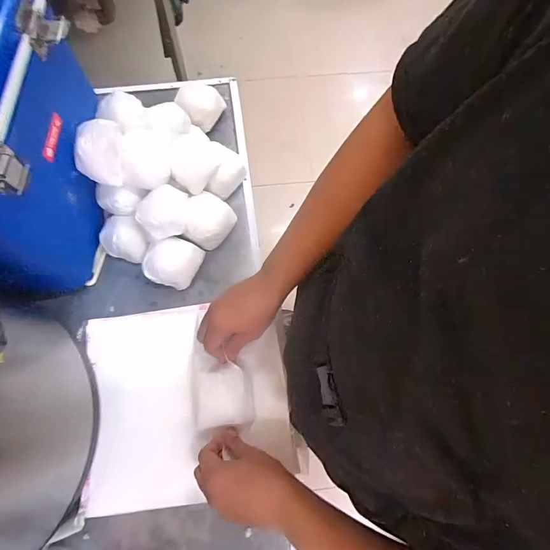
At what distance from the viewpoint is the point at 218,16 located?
5.392 ft

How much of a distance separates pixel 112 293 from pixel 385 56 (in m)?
1.81

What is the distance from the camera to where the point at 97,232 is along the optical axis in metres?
0.56

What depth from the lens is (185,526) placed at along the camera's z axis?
0.47 metres

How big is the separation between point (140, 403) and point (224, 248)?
263mm

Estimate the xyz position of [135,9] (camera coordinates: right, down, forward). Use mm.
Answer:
(-588, -1122, 1540)

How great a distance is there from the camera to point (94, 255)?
0.57 metres

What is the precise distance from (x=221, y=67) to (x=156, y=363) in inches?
62.78

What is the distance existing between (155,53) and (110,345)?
5.803ft

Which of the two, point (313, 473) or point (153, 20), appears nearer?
point (313, 473)

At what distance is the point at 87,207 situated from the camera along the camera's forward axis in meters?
0.53

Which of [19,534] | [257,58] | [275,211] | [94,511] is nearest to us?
[19,534]

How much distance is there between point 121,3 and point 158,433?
171.1 centimetres

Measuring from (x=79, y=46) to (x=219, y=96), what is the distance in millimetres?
1344

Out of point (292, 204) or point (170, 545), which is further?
point (292, 204)

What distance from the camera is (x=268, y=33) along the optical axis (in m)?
1.75

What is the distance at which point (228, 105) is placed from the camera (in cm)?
67.1

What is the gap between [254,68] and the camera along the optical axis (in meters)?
1.74

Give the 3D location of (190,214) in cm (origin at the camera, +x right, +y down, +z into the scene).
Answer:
(-12.7, -9.0, 54.7)

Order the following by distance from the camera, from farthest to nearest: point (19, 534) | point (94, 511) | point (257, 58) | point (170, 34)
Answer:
point (257, 58) → point (170, 34) → point (94, 511) → point (19, 534)

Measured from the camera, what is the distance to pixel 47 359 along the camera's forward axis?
464 mm

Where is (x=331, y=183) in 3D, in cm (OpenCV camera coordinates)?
(6.4, -10.4, 41.1)

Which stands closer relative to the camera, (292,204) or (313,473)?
(313,473)
